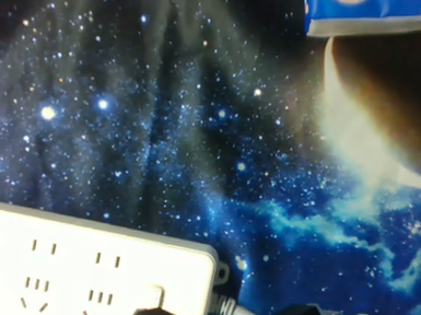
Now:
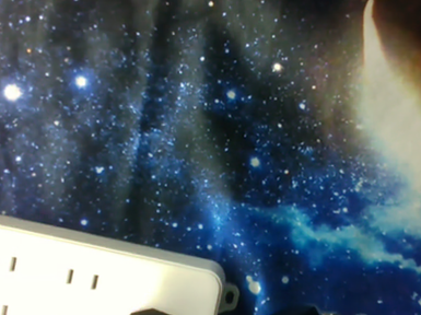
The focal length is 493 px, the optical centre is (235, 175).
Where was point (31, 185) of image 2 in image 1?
[63, 186]
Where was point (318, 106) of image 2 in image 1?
[291, 122]
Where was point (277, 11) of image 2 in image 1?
[256, 49]
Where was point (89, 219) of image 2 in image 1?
[110, 213]
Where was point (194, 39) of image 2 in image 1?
[192, 71]
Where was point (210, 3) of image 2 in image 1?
[204, 43]
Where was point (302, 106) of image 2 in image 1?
[278, 122]
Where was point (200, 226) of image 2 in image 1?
[198, 218]
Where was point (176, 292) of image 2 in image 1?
[180, 271]
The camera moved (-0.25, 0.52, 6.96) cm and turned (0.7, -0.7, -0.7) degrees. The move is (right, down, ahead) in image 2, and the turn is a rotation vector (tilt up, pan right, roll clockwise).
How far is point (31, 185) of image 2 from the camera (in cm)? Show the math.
Match in image 1: (63, 186)
Lens distortion: small
Corrected for the turn = (63, 186) rotated by (-0.7, 0.7, 0.7) degrees = (70, 190)
Parallax in x = 70 - 31 = 39 px
Pixels from centre = 70 - 235 = -165 px
Depth = (focal length × move right - pixels from centre × move ahead) / parallax = (493 × (-0.25) - (-165) × 6.96) / 39 = (-123.25 - (-1148.4)) / 39 = 1025.15 / 39 = 26.3 cm
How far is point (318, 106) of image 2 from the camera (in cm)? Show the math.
Match in image 1: (291, 122)
Lens distortion: small
Corrected for the turn = (291, 122) rotated by (-0.7, 0.7, 0.7) degrees = (298, 129)
Parallax in y = 129 - 106 = 23 px
Pixels from centre = 129 - 175 = -46 px
Depth = (focal length × move down - pixels from centre × move ahead) / parallax = (493 × 0.52 - (-46) × 6.96) / 23 = (256.36 - (-320.16)) / 23 = 576.52 / 23 = 25.1 cm
